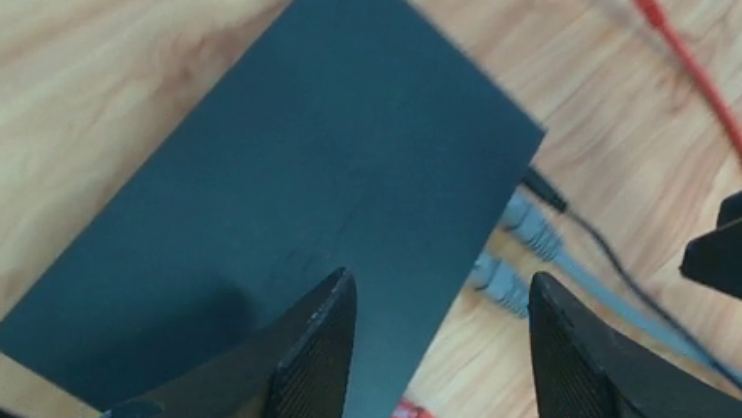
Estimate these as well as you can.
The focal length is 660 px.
**The switch at pixel [283, 210] within 0.09 metres of the fingers' ends?
(A) Yes (B) No**
A

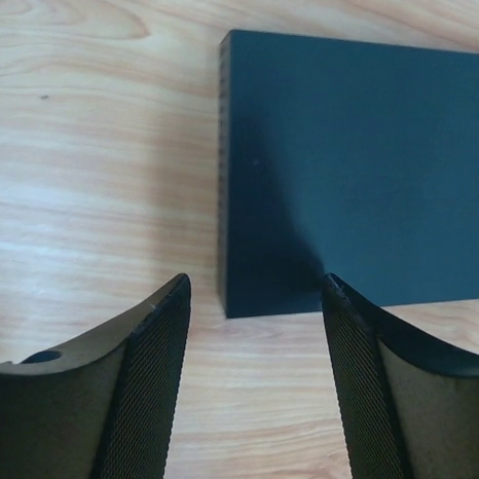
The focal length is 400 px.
**The switch at pixel [398, 160] within 0.1 metres of the fingers' ends?
(A) Yes (B) No**
A

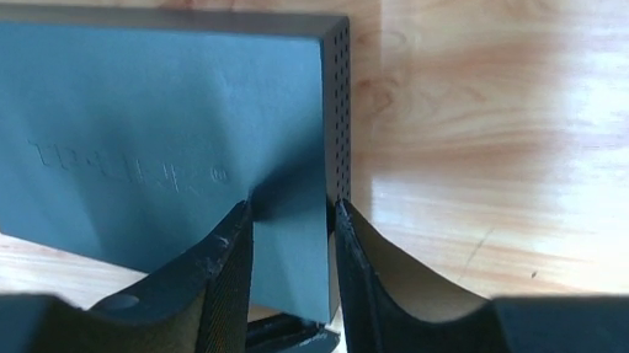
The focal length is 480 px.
**The switch box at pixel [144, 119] within 0.1 metres of the fingers' ends?
(A) Yes (B) No**
A

